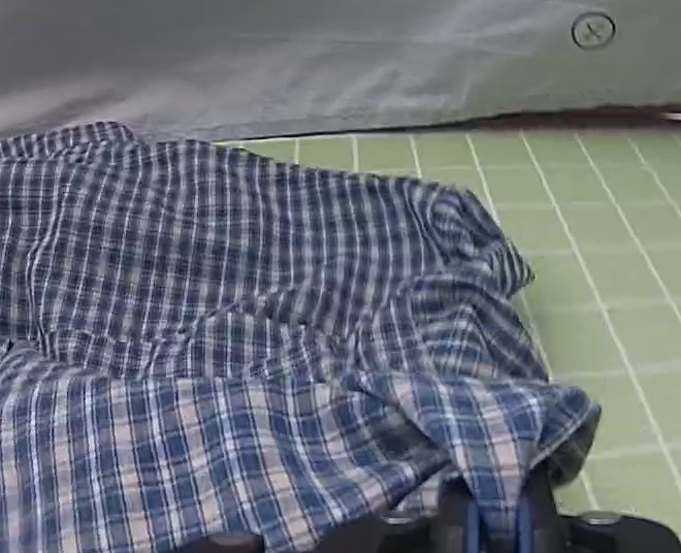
The spot at pixel x=40, y=115 appears at a camera distance of 51 centimetres.
The camera is separated from the spot at pixel x=578, y=96 by 49 centimetres.
The camera's distance to the spot at pixel x=671, y=291 comes out to 37 centimetres.
